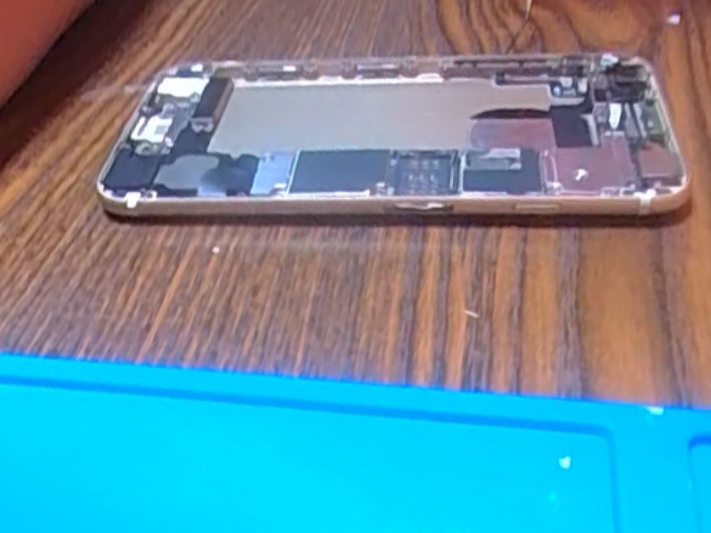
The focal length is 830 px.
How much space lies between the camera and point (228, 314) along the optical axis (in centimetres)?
16.9

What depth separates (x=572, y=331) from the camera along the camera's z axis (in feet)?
0.52

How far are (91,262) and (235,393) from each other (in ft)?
0.19

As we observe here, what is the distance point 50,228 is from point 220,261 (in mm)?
44

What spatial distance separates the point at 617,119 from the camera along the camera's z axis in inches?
8.27

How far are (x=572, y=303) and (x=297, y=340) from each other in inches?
2.18

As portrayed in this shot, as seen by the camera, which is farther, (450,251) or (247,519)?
(450,251)

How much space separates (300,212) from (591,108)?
8.1cm

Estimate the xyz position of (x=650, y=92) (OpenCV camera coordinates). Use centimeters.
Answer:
(7.5, -4.5, 21.1)

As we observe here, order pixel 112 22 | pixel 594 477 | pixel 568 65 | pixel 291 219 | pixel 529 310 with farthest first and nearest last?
1. pixel 112 22
2. pixel 568 65
3. pixel 291 219
4. pixel 529 310
5. pixel 594 477

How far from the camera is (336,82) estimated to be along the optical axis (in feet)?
0.78

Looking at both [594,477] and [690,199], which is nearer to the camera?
[594,477]

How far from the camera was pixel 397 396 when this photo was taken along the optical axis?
5.73 inches

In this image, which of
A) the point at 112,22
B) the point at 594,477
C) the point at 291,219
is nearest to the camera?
the point at 594,477

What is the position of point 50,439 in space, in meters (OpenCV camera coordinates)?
(-0.056, 0.032, 0.153)

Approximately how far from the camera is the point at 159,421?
5.94 inches

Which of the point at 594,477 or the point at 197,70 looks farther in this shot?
the point at 197,70

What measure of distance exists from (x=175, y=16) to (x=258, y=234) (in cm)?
12.4

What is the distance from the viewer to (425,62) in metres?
0.23

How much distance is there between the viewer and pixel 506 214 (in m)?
0.18

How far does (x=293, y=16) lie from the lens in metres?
0.27

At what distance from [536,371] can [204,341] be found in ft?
0.21

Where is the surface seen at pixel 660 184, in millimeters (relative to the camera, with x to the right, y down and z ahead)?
(67, -18, 180)
